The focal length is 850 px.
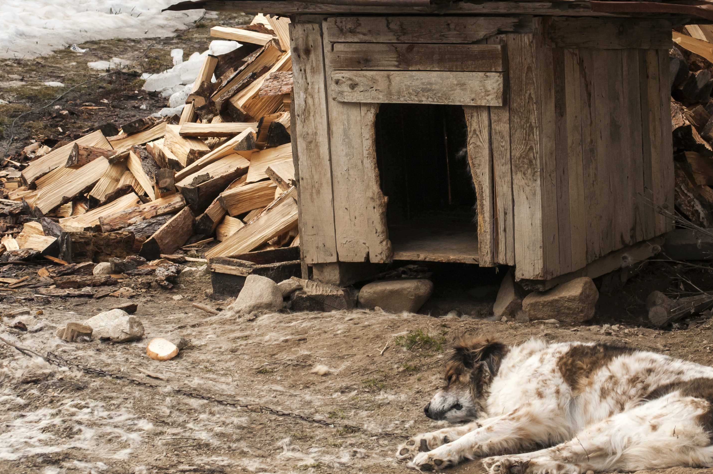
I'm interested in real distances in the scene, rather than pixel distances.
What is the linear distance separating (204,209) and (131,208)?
2.17ft

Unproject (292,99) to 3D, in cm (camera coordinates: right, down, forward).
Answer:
(-43, -93, 577)

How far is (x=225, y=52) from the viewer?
366 inches

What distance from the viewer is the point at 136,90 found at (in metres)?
11.1

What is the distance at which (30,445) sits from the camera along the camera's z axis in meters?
3.80

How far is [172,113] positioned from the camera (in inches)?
372

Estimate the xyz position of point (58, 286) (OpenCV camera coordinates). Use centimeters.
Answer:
(-216, 35, 641)

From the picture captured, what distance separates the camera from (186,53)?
1248 cm

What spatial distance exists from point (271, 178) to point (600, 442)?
14.9ft

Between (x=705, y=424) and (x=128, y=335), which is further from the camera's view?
(x=128, y=335)

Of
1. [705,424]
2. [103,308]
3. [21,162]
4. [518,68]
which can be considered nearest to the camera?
[705,424]

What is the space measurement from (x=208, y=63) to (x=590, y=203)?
193 inches

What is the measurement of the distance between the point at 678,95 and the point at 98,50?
336 inches

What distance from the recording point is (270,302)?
5.80 metres

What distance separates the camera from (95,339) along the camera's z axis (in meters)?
5.19

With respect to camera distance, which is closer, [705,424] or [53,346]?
[705,424]

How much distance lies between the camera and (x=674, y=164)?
22.4ft

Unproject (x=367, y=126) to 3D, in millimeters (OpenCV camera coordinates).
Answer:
(71, -712, 5502)

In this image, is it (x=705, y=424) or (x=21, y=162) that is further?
(x=21, y=162)

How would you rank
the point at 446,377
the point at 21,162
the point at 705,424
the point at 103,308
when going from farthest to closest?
1. the point at 21,162
2. the point at 103,308
3. the point at 446,377
4. the point at 705,424

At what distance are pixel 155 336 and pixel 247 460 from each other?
1.83 meters

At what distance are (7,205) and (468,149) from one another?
4794 millimetres

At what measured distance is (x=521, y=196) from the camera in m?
5.17
